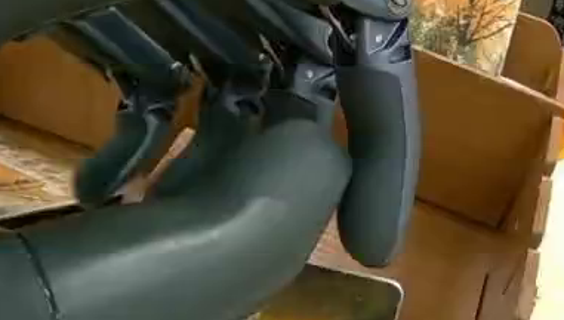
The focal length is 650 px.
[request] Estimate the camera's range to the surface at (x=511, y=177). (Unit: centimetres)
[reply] about 20.8 centimetres
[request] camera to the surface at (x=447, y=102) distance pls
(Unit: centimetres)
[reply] about 20.2 centimetres
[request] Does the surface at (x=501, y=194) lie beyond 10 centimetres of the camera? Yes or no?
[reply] yes
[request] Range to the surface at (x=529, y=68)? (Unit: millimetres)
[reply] about 214 millimetres
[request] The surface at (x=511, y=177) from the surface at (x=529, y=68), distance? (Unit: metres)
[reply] about 0.039 metres
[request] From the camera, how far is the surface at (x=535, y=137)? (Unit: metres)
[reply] about 0.197 metres
